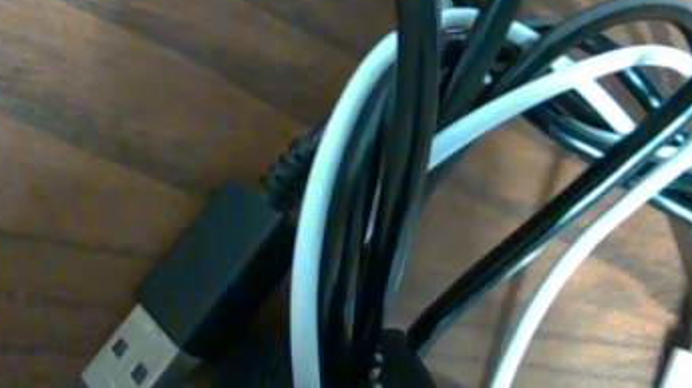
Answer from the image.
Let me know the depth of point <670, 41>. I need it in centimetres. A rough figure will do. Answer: approx. 14 centimetres
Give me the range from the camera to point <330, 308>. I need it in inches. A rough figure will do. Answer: approx. 3 inches
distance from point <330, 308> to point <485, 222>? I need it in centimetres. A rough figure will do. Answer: approx. 5 centimetres
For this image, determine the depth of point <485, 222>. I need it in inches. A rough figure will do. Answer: approx. 5 inches
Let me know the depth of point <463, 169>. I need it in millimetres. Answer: approx. 116 millimetres
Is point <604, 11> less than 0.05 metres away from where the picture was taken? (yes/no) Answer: no
